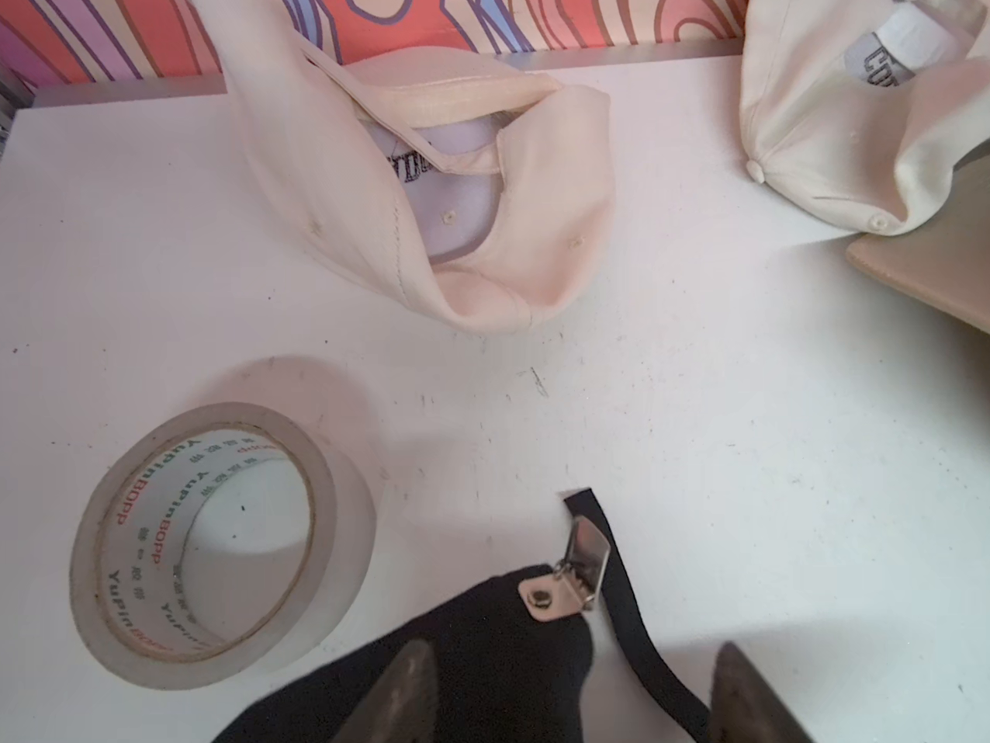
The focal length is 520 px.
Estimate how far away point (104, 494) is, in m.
0.198
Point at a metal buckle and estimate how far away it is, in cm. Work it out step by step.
Position in the image: (561, 593)
Edge pixels: (535, 619), (604, 537)
Span in pixels = sqrt((604 - 535)^2 + (619 - 537)^2) = 107 px
True span ≈ 4.5 cm
Depth = focal length * true span / span in pixels = 520 * 4.5 / 107 = 21.9 cm
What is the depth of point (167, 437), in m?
0.205
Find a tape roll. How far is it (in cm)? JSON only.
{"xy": [225, 457], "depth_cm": 22.9}
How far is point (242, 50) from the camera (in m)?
0.178
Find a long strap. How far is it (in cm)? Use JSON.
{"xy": [665, 687], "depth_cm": 21.9}
